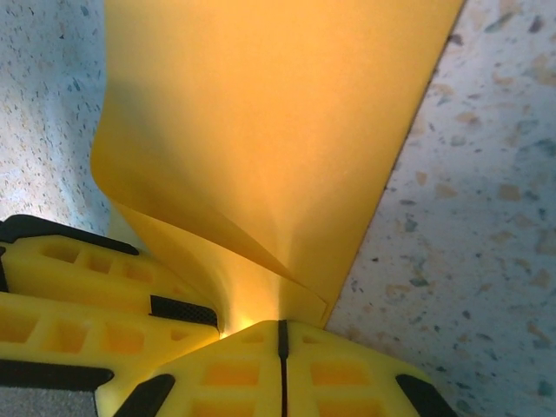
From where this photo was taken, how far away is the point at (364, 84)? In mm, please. ~61 millimetres
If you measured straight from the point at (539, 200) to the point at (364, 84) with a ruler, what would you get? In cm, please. ~3.4 centimetres
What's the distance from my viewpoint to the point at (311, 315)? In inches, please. ~3.3 inches
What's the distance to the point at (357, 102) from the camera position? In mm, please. ~63 millimetres
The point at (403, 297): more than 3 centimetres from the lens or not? yes
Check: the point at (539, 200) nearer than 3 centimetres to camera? no
